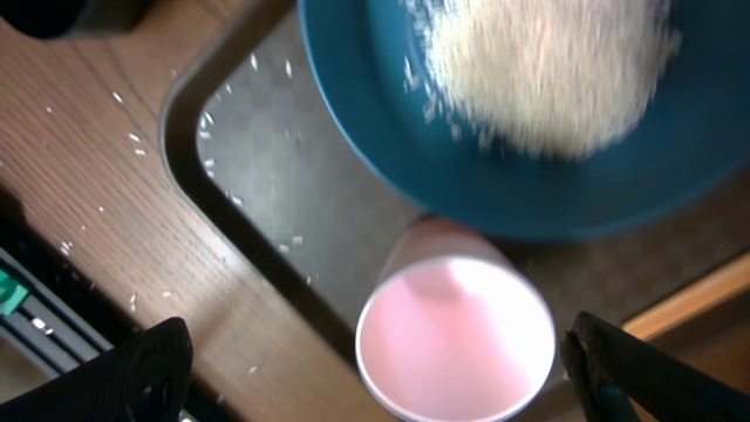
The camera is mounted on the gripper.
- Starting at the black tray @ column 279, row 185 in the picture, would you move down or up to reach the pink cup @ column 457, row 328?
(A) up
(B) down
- B
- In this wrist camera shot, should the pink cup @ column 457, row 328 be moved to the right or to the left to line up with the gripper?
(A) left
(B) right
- A
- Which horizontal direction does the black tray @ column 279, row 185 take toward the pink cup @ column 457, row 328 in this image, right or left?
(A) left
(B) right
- B
